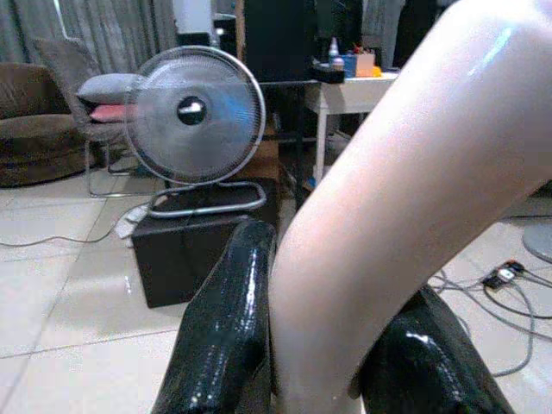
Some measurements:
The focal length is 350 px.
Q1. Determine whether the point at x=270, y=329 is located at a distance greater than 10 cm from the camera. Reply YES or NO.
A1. NO

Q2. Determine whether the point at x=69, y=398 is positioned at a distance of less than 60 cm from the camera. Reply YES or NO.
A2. NO

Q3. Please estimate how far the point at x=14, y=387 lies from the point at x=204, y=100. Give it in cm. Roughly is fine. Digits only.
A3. 92

